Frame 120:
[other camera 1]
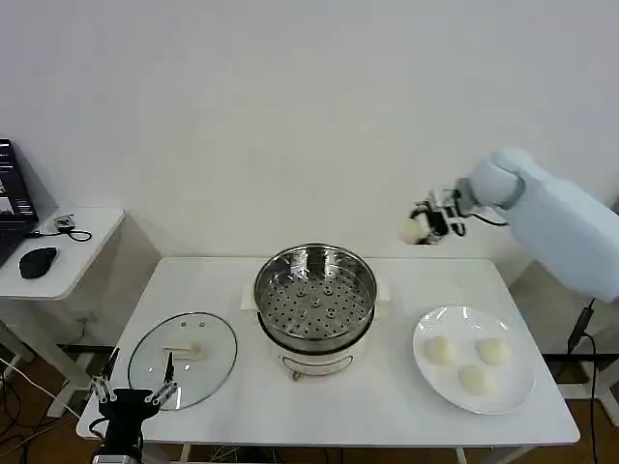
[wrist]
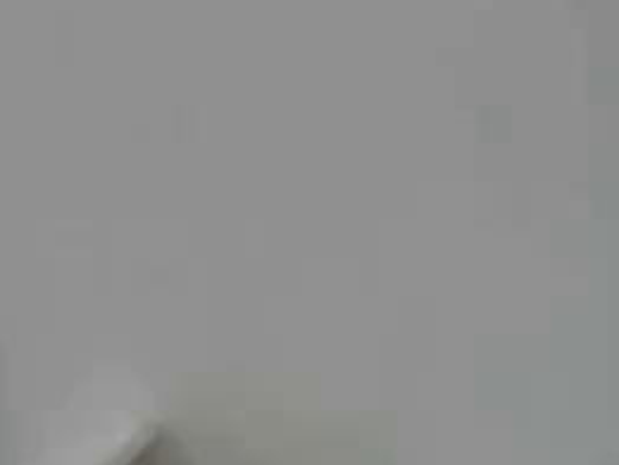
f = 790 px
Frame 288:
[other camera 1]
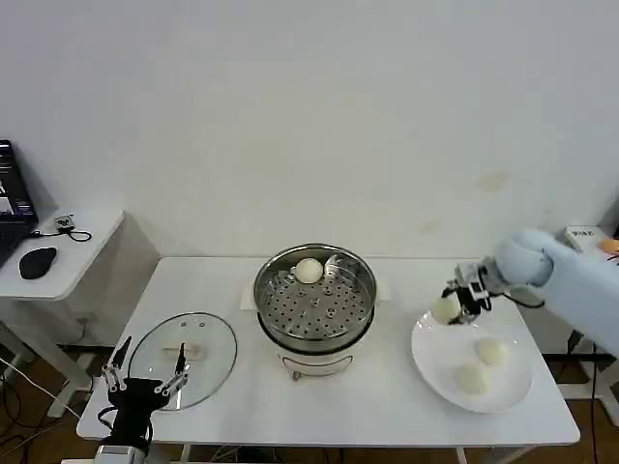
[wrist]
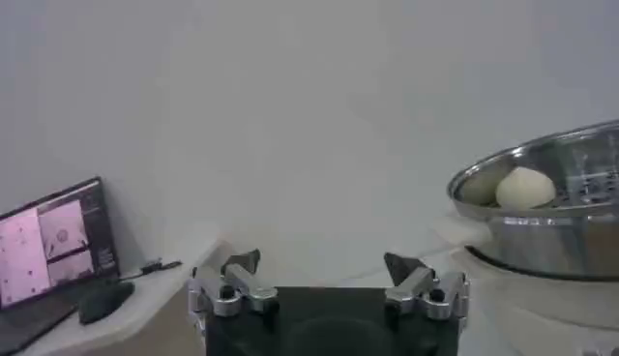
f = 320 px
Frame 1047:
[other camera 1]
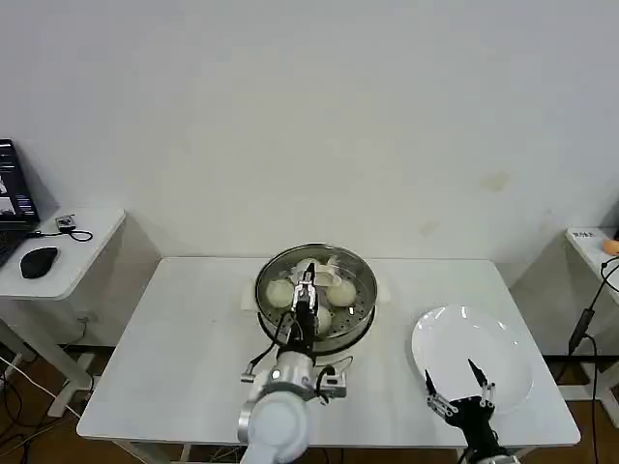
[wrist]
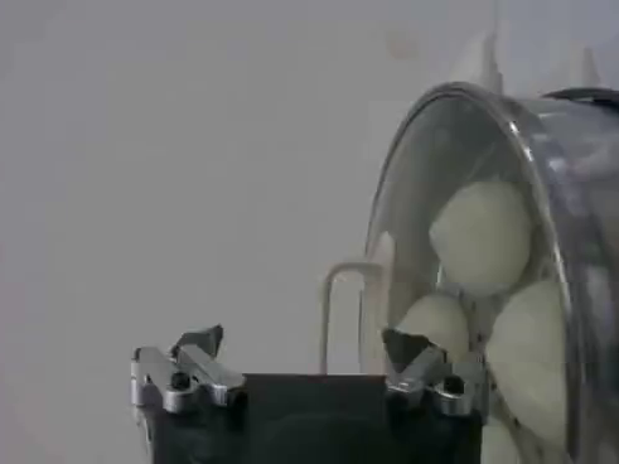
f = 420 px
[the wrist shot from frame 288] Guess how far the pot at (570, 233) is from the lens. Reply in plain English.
The camera is separated from the pot at (570, 233) by 28.8 centimeters.
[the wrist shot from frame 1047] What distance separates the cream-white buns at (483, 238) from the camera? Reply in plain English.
The camera depth at the cream-white buns at (483, 238) is 27.5 centimeters.
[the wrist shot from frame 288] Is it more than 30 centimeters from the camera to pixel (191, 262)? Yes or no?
Yes.
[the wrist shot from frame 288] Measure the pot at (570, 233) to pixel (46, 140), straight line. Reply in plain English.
The direct distance between the pot at (570, 233) and pixel (46, 140) works out to 107.1 centimeters.
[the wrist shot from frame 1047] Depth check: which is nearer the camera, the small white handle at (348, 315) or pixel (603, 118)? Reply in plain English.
Comparing the small white handle at (348, 315) and pixel (603, 118), the smaller distance from the camera belongs to pixel (603, 118).
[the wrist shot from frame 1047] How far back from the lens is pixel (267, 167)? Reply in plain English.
The picture puts pixel (267, 167) at a depth of 57.5 centimeters.
